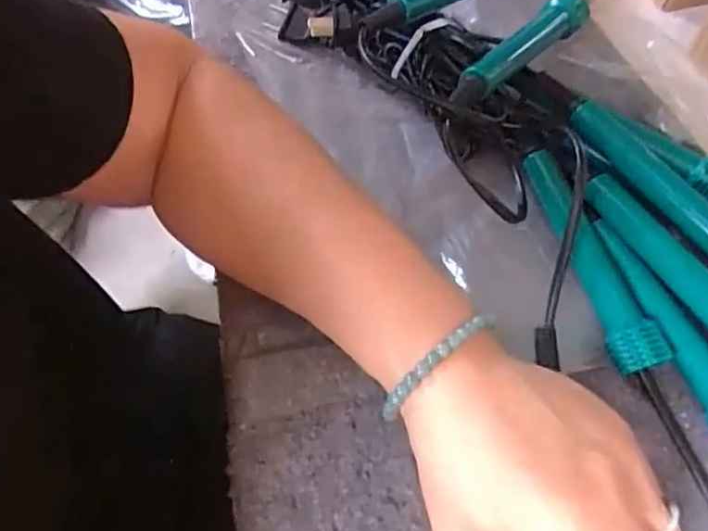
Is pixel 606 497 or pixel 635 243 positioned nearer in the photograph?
pixel 606 497

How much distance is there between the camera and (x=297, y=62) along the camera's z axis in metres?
0.37

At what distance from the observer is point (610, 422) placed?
0.746 ft

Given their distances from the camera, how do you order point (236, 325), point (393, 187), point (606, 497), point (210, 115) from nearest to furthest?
point (606, 497), point (210, 115), point (236, 325), point (393, 187)

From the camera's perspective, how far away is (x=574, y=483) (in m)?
0.20

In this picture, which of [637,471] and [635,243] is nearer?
[637,471]

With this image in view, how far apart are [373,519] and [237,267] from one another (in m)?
0.13

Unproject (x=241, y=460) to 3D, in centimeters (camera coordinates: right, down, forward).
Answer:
(-5.2, 8.7, 27.6)

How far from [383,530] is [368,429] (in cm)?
4.2

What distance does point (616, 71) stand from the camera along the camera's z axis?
338 mm

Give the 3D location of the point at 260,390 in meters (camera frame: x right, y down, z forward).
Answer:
(-0.045, 0.059, 0.287)

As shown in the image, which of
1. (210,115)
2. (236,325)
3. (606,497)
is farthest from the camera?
(236,325)

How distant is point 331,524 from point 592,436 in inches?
4.60

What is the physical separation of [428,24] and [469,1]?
1.65 inches

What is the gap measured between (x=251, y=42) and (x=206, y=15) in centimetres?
5.3

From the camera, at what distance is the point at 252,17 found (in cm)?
39.0

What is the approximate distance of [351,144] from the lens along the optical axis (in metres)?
0.36

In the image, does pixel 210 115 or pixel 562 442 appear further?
pixel 210 115

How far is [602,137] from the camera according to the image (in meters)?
0.31

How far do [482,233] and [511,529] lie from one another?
0.16 m

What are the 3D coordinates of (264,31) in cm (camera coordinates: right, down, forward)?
(-5.9, -15.5, 37.7)

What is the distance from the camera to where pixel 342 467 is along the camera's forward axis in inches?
10.78

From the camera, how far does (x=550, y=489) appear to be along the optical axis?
0.657ft
